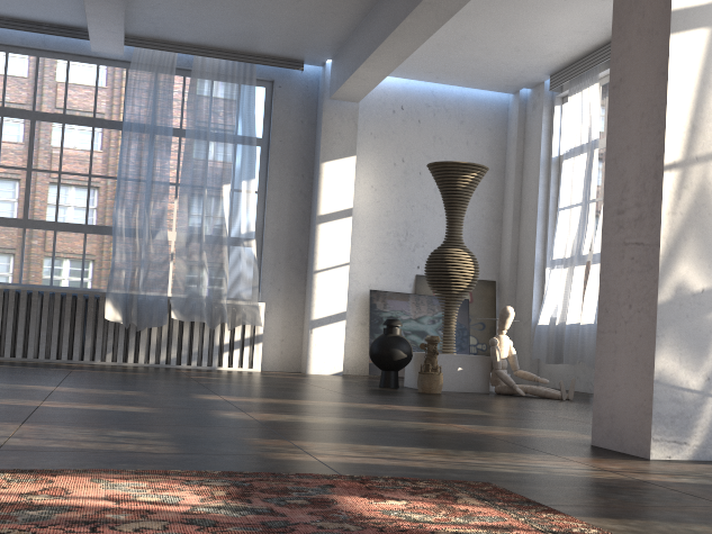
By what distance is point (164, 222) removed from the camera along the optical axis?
485 inches

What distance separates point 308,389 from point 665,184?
4.97 m

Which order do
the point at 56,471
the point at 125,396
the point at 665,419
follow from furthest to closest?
the point at 125,396 > the point at 665,419 > the point at 56,471

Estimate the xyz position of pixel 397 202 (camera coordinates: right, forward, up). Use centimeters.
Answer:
(56, 1337, 86)

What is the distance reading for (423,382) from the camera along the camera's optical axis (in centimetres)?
914

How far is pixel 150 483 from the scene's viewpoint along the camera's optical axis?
2.78 metres

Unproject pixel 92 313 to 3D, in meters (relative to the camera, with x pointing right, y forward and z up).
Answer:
(-3.09, 12.06, -0.55)

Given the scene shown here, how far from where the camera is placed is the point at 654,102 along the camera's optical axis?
4.49 metres

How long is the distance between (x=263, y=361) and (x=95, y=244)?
8.21 feet

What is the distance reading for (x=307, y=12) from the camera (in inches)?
432

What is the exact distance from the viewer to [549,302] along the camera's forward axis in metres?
11.9

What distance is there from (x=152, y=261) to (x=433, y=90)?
4.42m

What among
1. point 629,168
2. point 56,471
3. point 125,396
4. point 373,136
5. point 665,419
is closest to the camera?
point 56,471

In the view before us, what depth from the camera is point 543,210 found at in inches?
505

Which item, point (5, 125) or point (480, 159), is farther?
point (480, 159)

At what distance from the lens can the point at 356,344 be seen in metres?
13.1

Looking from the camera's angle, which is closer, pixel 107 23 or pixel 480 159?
pixel 107 23

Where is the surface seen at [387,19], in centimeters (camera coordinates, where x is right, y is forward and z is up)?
(32, 1001, 246)

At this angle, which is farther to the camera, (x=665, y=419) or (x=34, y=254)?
(x=34, y=254)

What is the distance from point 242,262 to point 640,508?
9702 millimetres

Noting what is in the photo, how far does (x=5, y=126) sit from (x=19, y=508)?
10.7 meters

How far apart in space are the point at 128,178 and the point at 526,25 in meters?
5.15

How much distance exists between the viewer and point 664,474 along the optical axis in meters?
3.72
